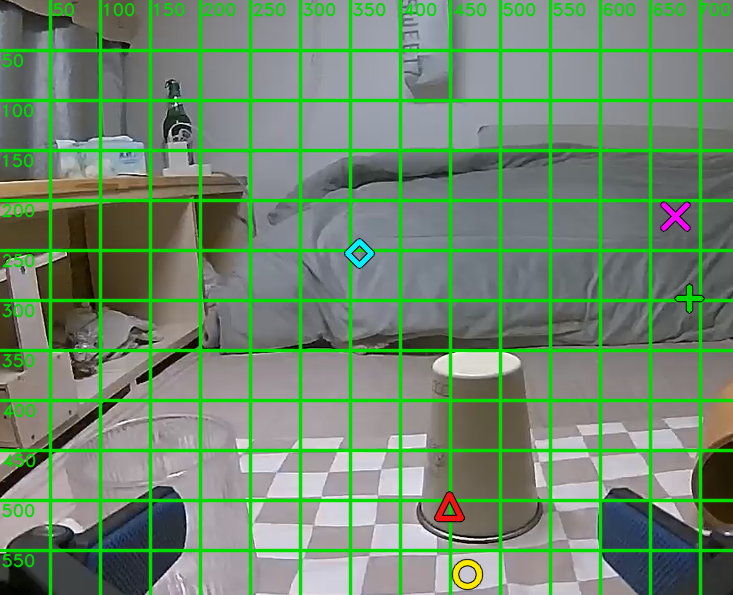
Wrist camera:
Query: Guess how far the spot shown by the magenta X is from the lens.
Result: About 1.145 m
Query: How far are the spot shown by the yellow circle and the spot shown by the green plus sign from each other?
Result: About 0.905 m
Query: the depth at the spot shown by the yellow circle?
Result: About 0.328 m
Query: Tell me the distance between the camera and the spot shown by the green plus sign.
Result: About 1.040 m
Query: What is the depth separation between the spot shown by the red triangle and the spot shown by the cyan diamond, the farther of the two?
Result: About 0.738 m
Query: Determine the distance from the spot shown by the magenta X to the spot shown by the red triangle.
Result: About 1.005 m
